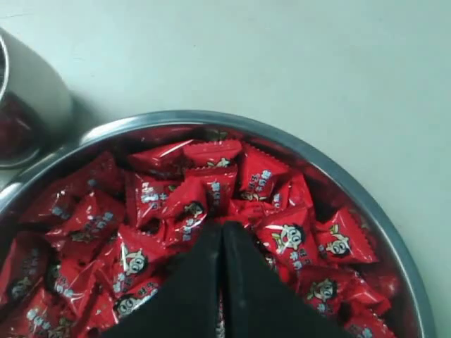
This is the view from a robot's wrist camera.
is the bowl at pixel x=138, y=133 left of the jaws Yes
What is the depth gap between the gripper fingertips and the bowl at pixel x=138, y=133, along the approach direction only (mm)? 74 millimeters
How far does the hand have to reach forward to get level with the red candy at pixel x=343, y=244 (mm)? 52 millimeters
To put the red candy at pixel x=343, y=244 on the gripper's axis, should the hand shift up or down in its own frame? Down
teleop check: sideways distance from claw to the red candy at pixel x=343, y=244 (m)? Right: 0.063 meters
